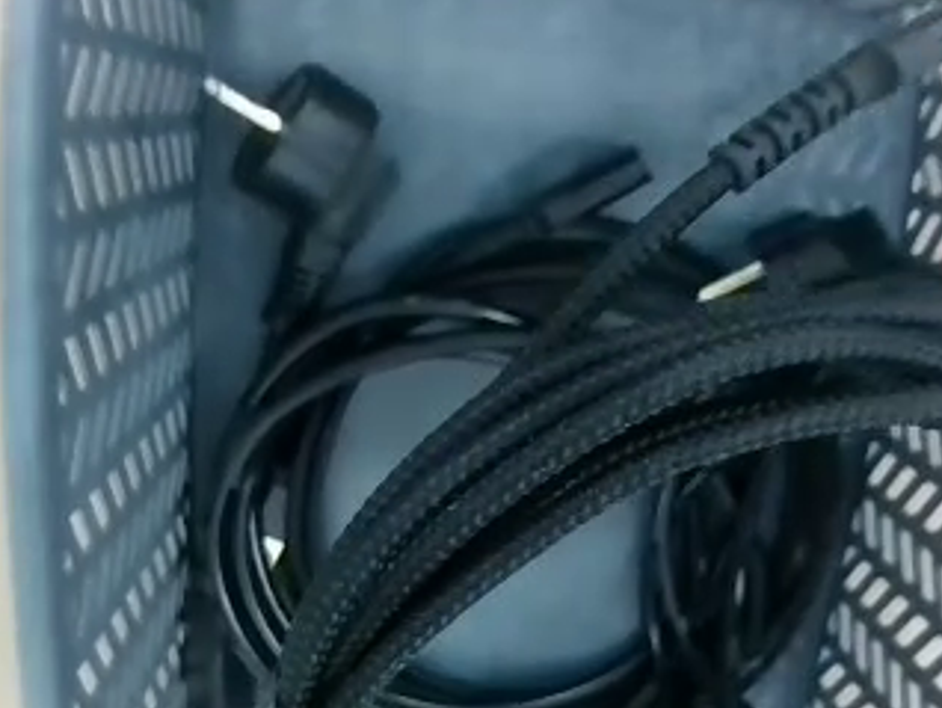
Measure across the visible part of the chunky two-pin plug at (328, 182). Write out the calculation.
Physical span ≈ 3.5 cm
Endpoints: (262, 200), (394, 165)
Span in the image = √((394 − 262)² + (200 − 165)²) = 137 px
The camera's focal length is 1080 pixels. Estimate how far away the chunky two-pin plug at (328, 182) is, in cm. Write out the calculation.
Depth = focal length × physical span ÷ span in the image = 1080 × 3.5 ÷ 137 = 27.6 cm
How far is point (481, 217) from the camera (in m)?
0.287
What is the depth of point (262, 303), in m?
0.290
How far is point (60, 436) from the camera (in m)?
0.192
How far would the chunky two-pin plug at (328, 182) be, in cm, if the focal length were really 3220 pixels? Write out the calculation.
Depth = focal length × physical span ÷ span in the image = 3220 × 3.5 ÷ 137 = 82.3 cm
